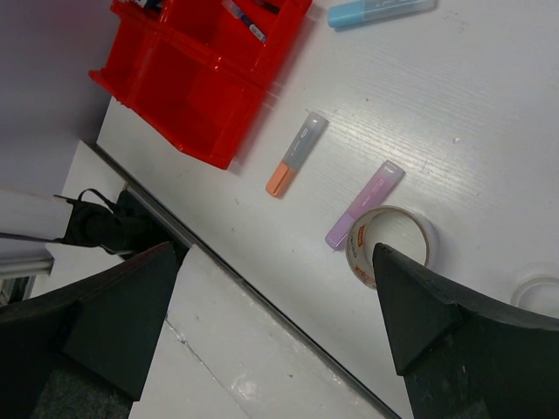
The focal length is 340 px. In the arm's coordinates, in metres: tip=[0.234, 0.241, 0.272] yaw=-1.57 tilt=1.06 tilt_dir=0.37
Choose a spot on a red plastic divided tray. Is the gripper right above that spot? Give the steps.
Red plastic divided tray: at (210, 93)
Where the gripper would land: (413, 242)
Error right in the picture ≈ -0.290 m
Error up in the picture ≈ 0.221 m
Picture right, in the arm's axes = (cos(yaw), sin(yaw)) = (cos(-1.57), sin(-1.57)) = (0.001, -1.000)
Picture up, in the arm's axes = (-sin(yaw), cos(yaw)) = (1.000, 0.001)
Move = error right · picture right + error up · picture up = -0.290 · (0.001, -1.000) + 0.221 · (1.000, 0.001) = (0.221, 0.290) m
Goal = tip + move = (0.234, 0.241) + (0.221, 0.290) = (0.455, 0.531) m
Distance to move = √(0.221² + 0.290²) = 0.365 m
Lined up (within 0.02 m)? 0.365 ≥ 0.02, so no
